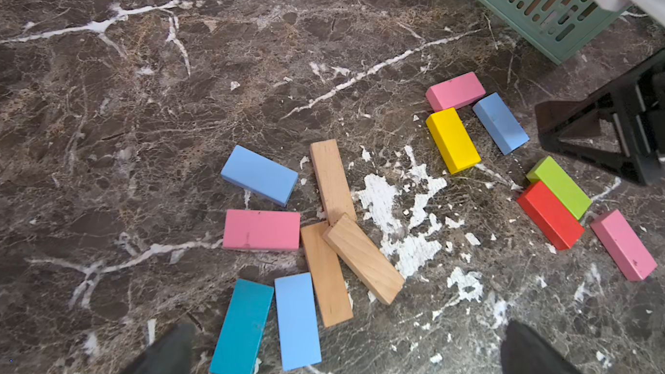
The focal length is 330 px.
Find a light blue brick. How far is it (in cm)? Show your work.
Position in the image: (509, 136)
Edges: (483, 98), (517, 147)
Apparent size = sqrt((517 - 483)^2 + (147 - 98)^2) = 60 px
Physical size: about 6.0 cm
Distance = focal length * physical size / apparent size = 330 * 6.0 / 60 = 33.0 cm
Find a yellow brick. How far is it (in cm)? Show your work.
Position in the image: (454, 143)
Edges: (439, 111), (466, 168)
Apparent size = sqrt((466 - 439)^2 + (168 - 111)^2) = 63 px
Physical size: about 6.1 cm
Distance = focal length * physical size / apparent size = 330 * 6.1 / 63 = 32.0 cm
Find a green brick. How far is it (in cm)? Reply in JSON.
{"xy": [548, 172], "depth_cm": 33.5}
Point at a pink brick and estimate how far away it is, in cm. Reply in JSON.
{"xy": [612, 228], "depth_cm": 32.7}
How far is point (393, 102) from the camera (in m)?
0.35
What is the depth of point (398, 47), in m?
0.38
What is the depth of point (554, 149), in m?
0.27
